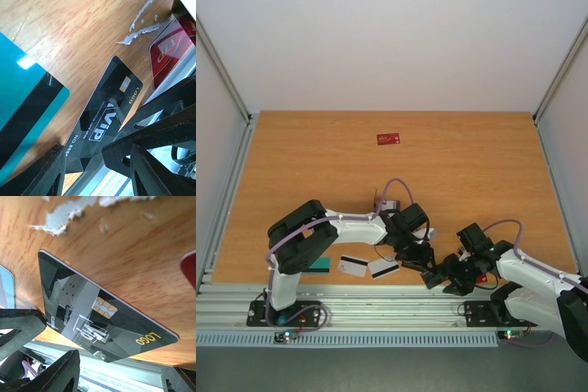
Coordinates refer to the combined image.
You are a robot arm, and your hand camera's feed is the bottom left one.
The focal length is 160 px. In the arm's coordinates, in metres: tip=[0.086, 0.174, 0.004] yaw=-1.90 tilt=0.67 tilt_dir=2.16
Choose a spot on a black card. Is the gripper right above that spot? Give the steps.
Black card: at (96, 314)
Going straight down, the gripper lands at: (121, 349)
Offset right in the picture ≈ -0.010 m
Offset up in the picture ≈ 0.041 m
Picture right, in the arm's axes = (cos(yaw), sin(yaw)) = (cos(-1.90), sin(-1.90)) = (-0.323, -0.946)
Picture up, in the arm's axes = (-sin(yaw), cos(yaw)) = (0.946, -0.323)
Move = offset right * picture right + offset up * picture up = -0.010 * (-0.323, -0.946) + 0.041 * (0.946, -0.323) = (0.042, -0.004) m
Goal = tip + move = (0.086, 0.174) + (0.042, -0.004) = (0.128, 0.170) m
Distance to move = sqrt(0.042^2 + (-0.004)^2) = 0.042 m
Lined up (within 0.02 m)? 0.042 >= 0.02, so no
